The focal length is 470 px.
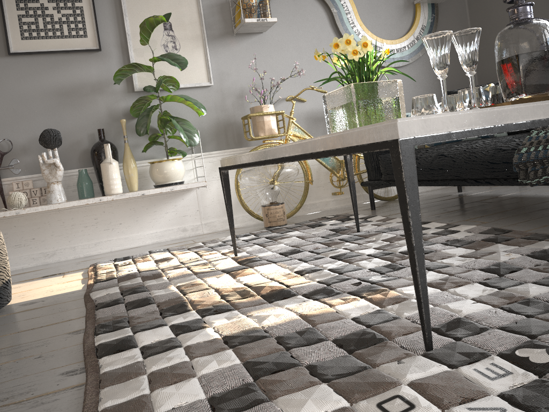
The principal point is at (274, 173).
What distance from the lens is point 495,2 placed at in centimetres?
422

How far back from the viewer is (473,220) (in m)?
2.50

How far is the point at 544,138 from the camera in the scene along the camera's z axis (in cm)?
210

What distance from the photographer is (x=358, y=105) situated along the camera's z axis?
5.31 feet

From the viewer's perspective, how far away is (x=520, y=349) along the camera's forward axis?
924mm

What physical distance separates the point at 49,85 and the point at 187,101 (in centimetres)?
93

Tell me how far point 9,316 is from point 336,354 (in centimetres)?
145

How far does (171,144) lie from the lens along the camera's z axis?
349 centimetres

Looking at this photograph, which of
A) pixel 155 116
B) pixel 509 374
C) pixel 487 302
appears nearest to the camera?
pixel 509 374

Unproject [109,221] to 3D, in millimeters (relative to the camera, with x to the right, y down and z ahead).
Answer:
(-1155, 337, 3313)

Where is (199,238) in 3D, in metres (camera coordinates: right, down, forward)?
(-0.52, 0.45, 3.31)

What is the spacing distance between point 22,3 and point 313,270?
8.84ft

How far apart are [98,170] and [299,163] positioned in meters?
1.45

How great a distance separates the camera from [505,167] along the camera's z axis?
7.38ft

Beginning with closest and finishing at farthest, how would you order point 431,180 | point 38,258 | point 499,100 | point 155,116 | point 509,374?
point 509,374 < point 499,100 < point 431,180 < point 38,258 < point 155,116

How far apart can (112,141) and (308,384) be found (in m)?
2.79

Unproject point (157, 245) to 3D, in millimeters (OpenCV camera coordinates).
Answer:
(-800, 493, 3254)

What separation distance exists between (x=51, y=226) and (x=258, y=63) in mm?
1920

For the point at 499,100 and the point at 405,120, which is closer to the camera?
the point at 405,120

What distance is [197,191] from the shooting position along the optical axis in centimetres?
354

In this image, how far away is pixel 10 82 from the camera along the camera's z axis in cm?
312

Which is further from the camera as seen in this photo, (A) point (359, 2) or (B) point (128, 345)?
(A) point (359, 2)
